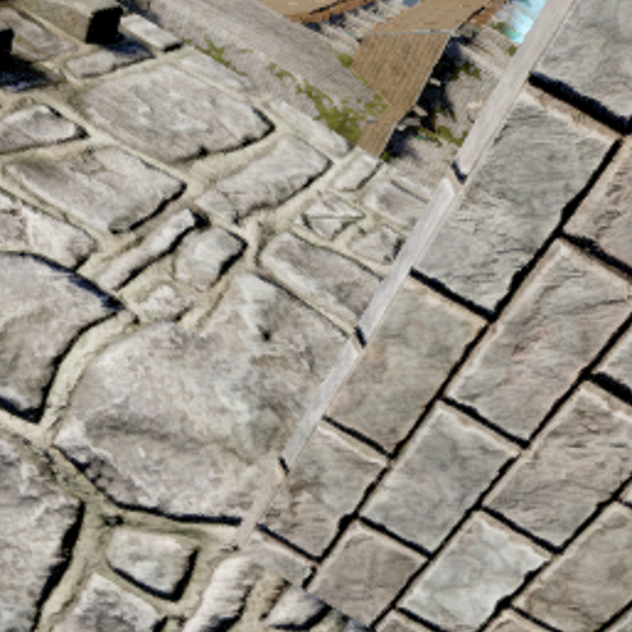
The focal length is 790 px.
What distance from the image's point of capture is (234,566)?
2.58m

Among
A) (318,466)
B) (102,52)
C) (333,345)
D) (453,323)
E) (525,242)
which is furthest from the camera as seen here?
(102,52)

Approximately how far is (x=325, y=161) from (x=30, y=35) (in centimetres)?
169

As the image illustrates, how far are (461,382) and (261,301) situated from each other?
165cm

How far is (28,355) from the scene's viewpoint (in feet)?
8.06

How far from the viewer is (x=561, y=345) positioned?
1.68m

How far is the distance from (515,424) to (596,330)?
304 millimetres

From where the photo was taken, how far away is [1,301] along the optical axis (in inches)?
96.9

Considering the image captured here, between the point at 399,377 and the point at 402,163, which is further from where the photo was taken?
the point at 402,163

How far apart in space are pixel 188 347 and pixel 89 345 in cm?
31

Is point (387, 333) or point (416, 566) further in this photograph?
point (416, 566)

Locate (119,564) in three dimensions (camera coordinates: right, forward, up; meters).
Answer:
(-0.68, 2.75, -0.88)

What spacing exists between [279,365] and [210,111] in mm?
2090

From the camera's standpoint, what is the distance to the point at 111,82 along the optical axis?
4.34m

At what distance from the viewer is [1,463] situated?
2.69 meters

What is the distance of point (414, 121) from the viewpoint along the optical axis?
29277 mm

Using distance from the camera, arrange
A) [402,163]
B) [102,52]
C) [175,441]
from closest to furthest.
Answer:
[175,441] < [102,52] < [402,163]

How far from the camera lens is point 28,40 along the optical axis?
4.29m

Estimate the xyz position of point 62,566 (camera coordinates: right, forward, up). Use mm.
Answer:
(-903, 2849, -911)

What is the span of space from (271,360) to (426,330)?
135 cm

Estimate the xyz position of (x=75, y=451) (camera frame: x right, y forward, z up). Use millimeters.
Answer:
(-763, 2559, -442)

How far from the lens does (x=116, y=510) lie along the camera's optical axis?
8.62 ft
